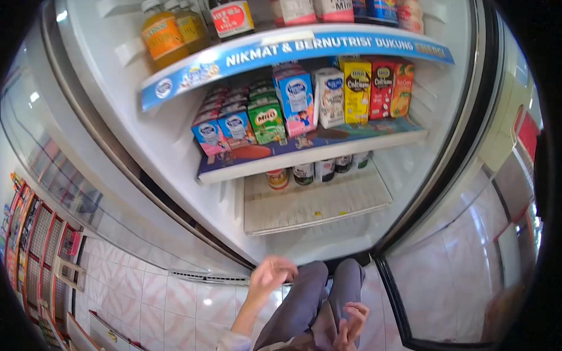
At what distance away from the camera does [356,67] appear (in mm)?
245

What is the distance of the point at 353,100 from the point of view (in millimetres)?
291

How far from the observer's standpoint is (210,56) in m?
0.150

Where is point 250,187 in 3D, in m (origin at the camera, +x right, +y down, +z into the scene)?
(-0.105, 0.042, 0.617)

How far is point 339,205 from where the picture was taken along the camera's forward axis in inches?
20.34

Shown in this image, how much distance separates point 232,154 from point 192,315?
1324mm

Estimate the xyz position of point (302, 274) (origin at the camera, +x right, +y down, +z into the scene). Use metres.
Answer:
(0.077, 0.331, 0.548)

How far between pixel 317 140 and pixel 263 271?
0.848ft

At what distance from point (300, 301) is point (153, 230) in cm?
46.0

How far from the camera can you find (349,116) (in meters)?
0.317

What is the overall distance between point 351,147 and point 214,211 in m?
0.295

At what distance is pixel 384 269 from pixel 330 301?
332 millimetres

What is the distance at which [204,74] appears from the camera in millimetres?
154

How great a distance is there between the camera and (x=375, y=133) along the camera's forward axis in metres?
0.299

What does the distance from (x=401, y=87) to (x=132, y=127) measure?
0.453 meters

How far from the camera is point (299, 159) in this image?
0.934ft

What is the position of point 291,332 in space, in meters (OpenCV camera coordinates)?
(0.040, 0.470, 0.396)

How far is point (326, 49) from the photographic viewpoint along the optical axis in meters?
0.147
